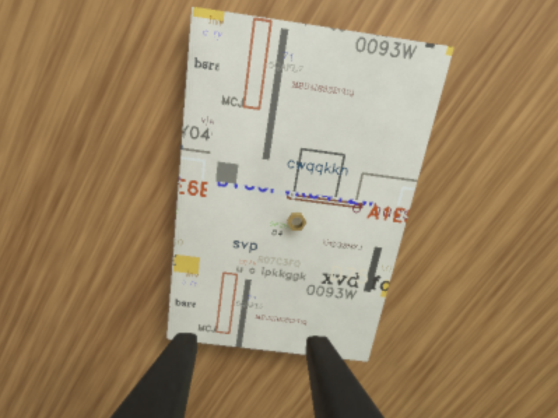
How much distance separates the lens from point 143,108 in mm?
218

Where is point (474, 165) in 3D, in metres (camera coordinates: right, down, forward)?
(0.119, -0.026, 0.240)

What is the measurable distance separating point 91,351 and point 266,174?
0.601 feet

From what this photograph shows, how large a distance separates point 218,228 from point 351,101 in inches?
4.06

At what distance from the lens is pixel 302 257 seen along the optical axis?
0.233 meters

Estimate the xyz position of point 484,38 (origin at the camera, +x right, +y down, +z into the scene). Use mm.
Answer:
(113, -94, 218)

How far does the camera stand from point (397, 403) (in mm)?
294

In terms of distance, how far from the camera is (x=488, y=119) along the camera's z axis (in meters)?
0.232

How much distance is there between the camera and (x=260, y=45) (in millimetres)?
195

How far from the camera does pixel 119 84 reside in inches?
8.40

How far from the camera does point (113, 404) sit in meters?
0.282

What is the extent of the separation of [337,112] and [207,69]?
0.238 feet

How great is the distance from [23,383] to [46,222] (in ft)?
0.434

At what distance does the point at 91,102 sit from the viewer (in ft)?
0.706
